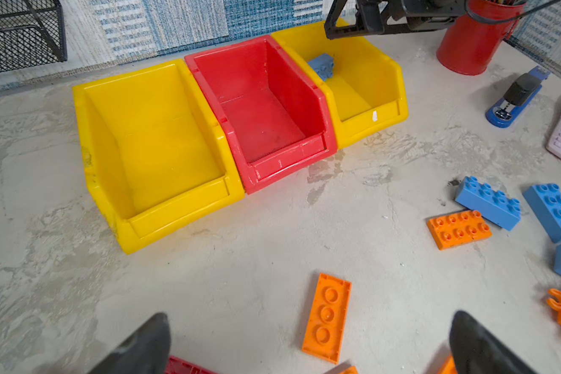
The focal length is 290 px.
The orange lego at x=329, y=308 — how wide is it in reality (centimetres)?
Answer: roughly 3.2 centimetres
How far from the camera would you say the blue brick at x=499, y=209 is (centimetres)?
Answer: That's 32.0 centimetres.
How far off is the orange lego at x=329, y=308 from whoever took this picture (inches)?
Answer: The orange lego at x=329, y=308 sits about 10.3 inches away.
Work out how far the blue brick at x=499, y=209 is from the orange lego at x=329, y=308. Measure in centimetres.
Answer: Straight line: 21.8 centimetres.
